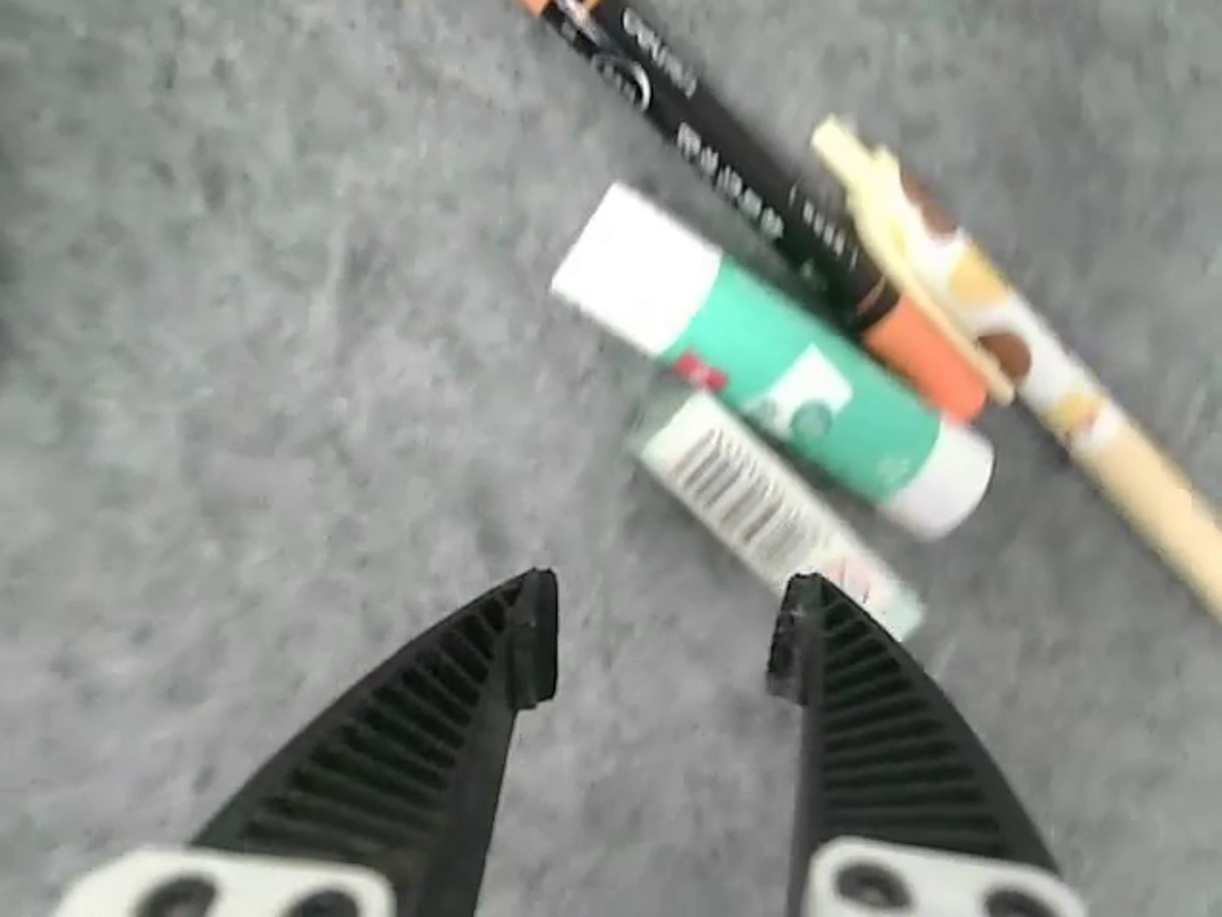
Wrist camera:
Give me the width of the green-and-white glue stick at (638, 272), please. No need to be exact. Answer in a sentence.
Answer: Side to side, the width of the green-and-white glue stick at (638, 272) is about 0.02 meters.
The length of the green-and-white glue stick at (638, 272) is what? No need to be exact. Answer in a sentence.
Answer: Taking its longest dimension, the green-and-white glue stick at (638, 272) measures about 0.08 meters.
